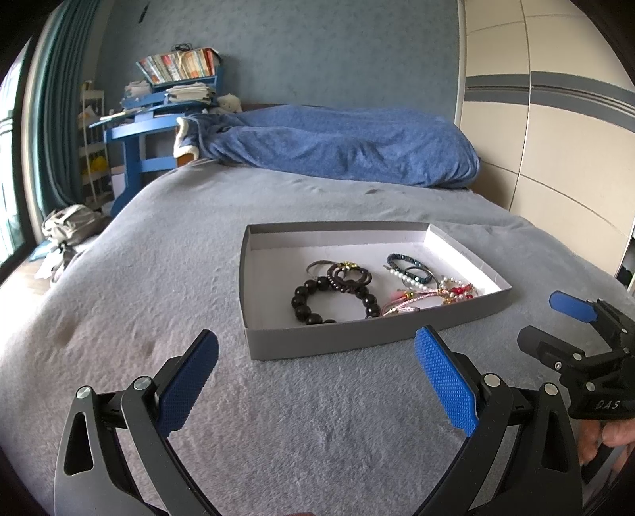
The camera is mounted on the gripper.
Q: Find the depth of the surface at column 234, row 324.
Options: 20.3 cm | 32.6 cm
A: 20.3 cm
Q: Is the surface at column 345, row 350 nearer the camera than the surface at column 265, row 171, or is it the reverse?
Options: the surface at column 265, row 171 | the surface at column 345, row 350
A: the surface at column 345, row 350
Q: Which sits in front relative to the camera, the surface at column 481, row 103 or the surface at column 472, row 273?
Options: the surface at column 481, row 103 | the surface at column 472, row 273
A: the surface at column 472, row 273
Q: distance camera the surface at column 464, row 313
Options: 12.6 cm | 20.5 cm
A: 20.5 cm
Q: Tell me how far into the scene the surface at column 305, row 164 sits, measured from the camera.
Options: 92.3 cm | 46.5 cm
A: 92.3 cm
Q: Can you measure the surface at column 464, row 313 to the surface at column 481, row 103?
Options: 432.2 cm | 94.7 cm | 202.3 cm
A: 202.3 cm
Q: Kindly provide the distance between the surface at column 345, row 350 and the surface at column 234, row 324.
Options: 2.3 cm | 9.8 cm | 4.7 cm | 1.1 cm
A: 9.8 cm
